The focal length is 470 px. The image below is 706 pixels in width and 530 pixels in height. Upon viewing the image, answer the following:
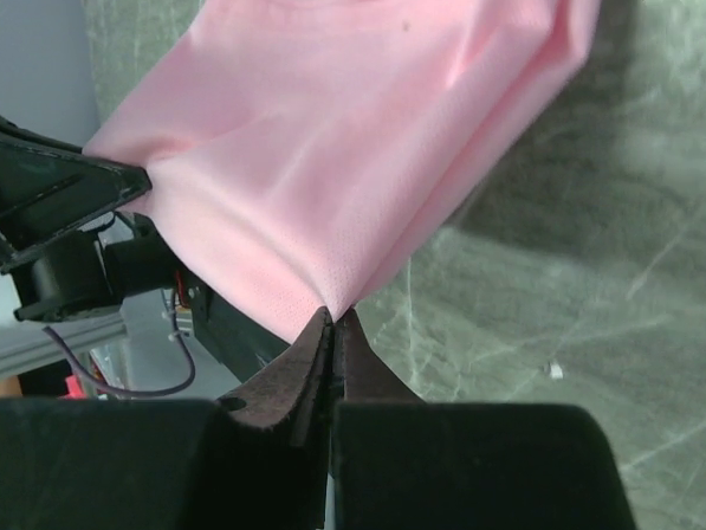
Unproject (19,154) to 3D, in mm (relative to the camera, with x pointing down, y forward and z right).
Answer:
(-59, 246, -179)

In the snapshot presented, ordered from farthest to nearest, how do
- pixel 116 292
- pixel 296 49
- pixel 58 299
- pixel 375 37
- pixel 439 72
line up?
1. pixel 116 292
2. pixel 58 299
3. pixel 296 49
4. pixel 375 37
5. pixel 439 72

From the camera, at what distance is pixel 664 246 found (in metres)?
0.164

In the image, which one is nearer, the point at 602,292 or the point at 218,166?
the point at 602,292

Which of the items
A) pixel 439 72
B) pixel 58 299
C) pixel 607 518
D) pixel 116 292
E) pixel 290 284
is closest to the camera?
pixel 607 518

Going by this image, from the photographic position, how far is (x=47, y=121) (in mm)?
653

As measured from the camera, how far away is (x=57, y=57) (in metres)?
0.630

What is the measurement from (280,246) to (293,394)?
92 mm

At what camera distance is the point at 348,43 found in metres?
0.227

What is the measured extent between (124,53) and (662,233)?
0.549 m

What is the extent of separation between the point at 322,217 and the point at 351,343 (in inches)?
2.54

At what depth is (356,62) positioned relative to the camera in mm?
224

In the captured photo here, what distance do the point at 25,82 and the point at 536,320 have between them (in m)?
0.719

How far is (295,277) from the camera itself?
0.533ft

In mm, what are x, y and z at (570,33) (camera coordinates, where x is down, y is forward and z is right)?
(-79, 157, 75)

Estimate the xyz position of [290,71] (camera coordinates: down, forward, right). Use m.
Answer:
(-0.105, 0.250, -0.034)

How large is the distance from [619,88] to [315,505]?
167mm

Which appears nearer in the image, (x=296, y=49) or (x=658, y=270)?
(x=658, y=270)

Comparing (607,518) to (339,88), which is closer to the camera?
(607,518)

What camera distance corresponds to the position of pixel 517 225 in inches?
8.09

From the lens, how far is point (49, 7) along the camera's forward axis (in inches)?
23.72

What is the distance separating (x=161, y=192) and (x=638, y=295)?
236 millimetres

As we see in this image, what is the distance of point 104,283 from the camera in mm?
463
